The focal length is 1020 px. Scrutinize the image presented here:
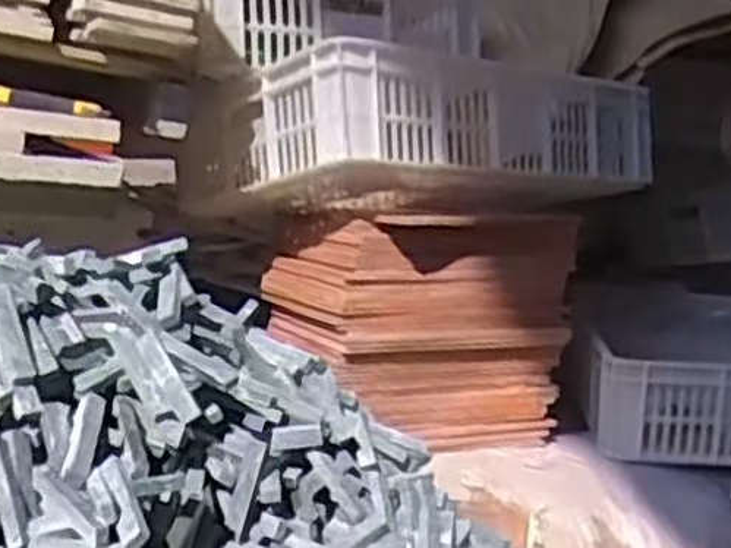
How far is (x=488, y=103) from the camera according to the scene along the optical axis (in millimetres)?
1361

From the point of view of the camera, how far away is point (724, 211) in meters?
1.91

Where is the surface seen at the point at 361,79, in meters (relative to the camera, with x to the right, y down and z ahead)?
(-0.005, -0.220, 1.150)

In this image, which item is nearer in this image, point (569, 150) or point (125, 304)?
point (125, 304)

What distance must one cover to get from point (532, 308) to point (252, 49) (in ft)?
1.68

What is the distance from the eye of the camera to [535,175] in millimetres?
1449

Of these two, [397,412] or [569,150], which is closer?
[397,412]

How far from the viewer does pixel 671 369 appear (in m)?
1.40

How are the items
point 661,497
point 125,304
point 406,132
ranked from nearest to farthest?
1. point 125,304
2. point 406,132
3. point 661,497

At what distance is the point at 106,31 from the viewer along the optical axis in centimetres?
101.6

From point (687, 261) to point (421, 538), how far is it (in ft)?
5.35

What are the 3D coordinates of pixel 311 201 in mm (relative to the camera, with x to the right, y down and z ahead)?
(-70, -93, 1311)

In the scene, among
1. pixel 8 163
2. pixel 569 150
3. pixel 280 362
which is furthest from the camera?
pixel 569 150

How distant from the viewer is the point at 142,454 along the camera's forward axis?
0.58 metres

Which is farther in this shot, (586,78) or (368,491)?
(586,78)

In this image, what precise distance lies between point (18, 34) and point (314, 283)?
0.45m

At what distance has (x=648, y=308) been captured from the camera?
194.3cm

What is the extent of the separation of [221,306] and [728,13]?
125.3cm

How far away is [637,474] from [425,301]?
0.39m

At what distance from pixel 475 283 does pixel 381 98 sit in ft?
0.95

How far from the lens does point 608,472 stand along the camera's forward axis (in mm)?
1359

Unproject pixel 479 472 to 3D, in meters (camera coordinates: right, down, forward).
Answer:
(0.141, 0.246, 1.253)

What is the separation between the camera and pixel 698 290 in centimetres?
202.7
